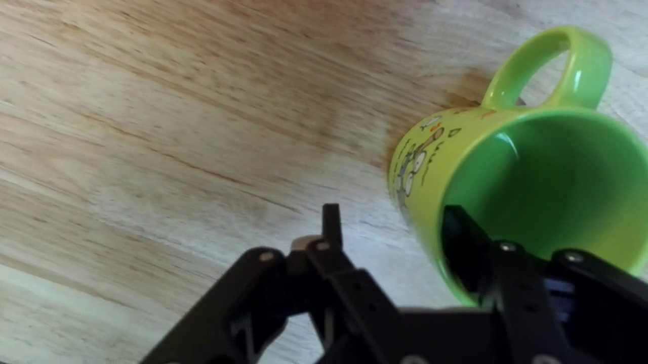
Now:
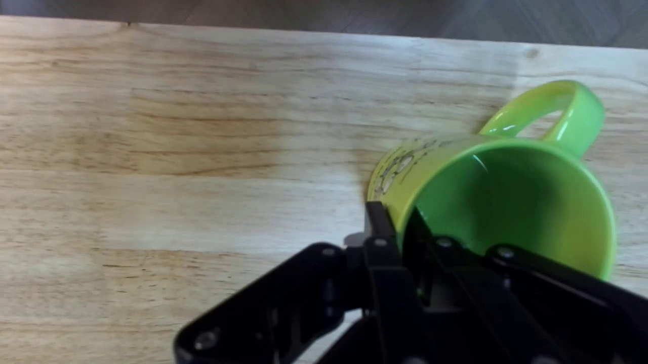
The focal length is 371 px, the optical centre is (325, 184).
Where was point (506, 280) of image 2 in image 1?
on the gripper
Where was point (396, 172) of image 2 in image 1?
moved
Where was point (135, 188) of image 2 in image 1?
out of view
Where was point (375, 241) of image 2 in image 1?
on the gripper
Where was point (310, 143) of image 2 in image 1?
out of view
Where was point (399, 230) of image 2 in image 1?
on the gripper
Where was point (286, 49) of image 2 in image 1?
out of view
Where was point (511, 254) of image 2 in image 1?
on the gripper
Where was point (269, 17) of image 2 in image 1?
out of view
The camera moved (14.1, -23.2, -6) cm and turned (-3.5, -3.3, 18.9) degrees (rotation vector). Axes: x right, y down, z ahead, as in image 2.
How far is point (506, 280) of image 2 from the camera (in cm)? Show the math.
Same point in image 1: it moves with the camera, so can't triangulate
Depth: about 11.4 cm
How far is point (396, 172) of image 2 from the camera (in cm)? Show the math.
Same point in image 1: it moved, so can't triangulate
Depth: about 17.4 cm
